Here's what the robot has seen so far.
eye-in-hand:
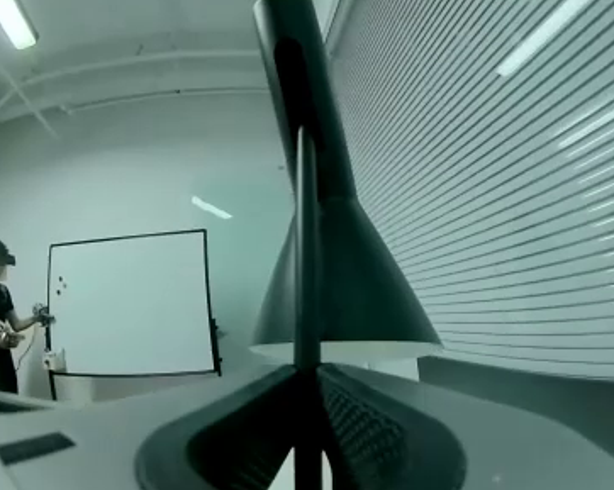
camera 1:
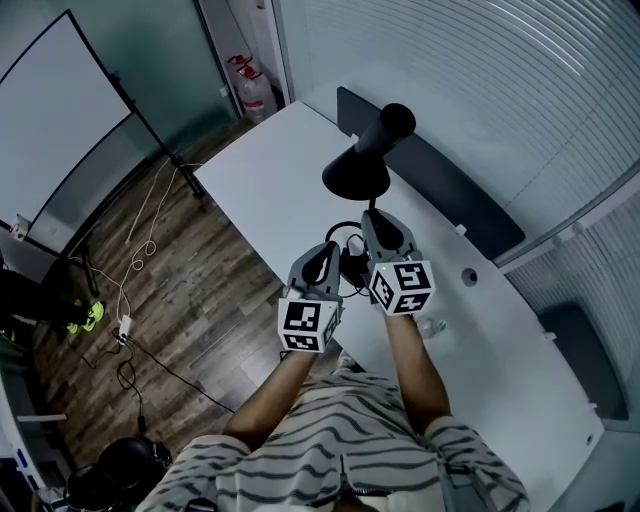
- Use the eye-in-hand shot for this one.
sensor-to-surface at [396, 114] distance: 671 mm
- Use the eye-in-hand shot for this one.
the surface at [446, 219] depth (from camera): 537 mm
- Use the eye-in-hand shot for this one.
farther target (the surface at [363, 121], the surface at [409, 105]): the surface at [363, 121]
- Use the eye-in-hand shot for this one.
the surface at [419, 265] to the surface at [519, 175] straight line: 345 mm
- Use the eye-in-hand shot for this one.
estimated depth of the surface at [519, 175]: 354 mm
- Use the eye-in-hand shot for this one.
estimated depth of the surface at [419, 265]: 644 mm
